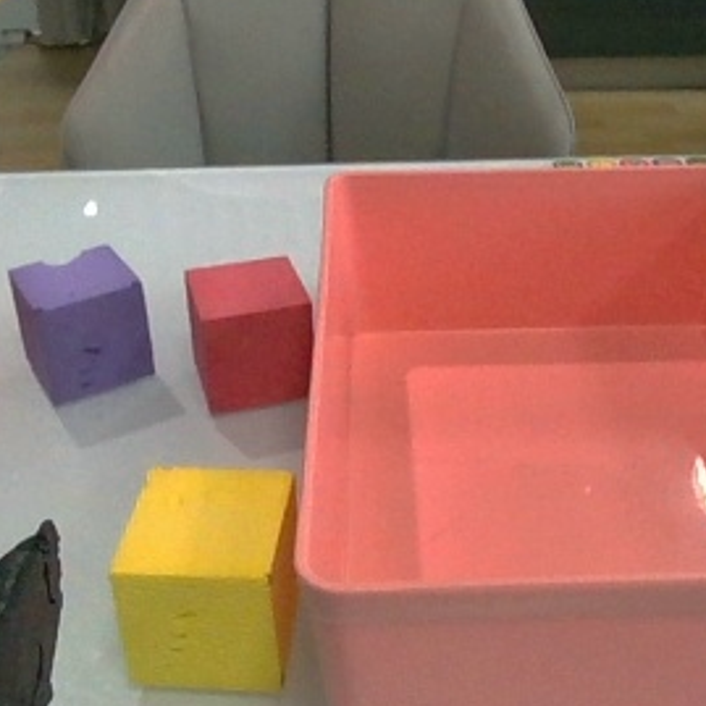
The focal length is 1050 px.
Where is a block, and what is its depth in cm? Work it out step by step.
Location: (203, 562)
Edges: (200, 689), (207, 472)
Size in the image = √((207 − 200)² + (689 − 472)²) = 217 px
True size ≈ 8.3 cm
Depth = focal length × true size ÷ size in the image = 1050 × 8.3 ÷ 217 = 40.2 cm
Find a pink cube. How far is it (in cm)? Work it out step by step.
Location: (250, 308)
Edges: (243, 264), (262, 404)
Size in the image = √((262 − 243)² + (404 − 264)²) = 141 px
True size ≈ 7.8 cm
Depth = focal length × true size ÷ size in the image = 1050 × 7.8 ÷ 141 = 58.1 cm
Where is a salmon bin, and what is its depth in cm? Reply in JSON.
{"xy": [636, 460], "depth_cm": 52.6}
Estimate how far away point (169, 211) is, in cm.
81.2
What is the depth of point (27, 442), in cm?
55.4
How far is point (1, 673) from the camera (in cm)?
8.5
